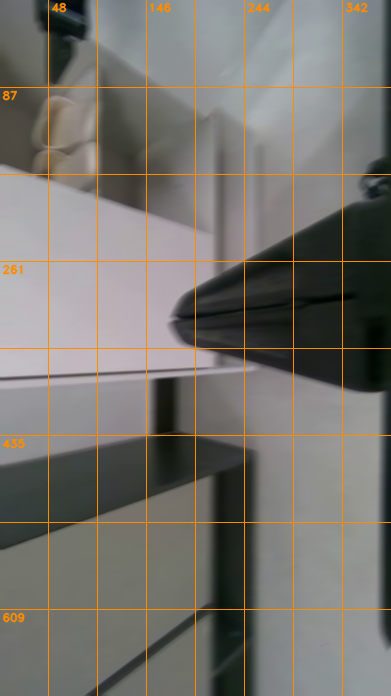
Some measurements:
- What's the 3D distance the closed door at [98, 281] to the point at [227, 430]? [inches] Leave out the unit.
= 17.6
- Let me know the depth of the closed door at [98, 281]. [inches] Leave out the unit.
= 18.2
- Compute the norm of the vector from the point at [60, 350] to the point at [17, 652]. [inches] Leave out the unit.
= 13.3
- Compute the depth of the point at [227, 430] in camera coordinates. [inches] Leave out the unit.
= 30.2
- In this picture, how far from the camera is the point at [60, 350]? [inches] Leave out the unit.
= 16.8
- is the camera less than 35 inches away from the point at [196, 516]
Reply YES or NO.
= YES.
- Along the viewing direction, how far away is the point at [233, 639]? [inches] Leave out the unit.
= 26.5
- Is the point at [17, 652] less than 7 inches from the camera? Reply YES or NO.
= NO.
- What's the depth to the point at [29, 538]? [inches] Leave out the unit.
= 15.8
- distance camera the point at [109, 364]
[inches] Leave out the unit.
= 18.6
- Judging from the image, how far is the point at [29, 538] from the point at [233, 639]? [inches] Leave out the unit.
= 20.0
